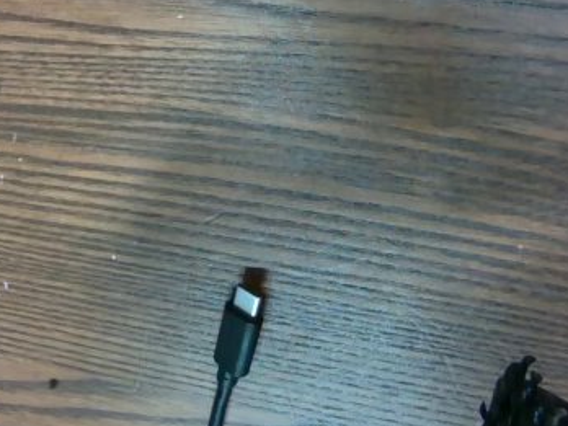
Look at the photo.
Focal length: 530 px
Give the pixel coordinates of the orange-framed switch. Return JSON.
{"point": null}
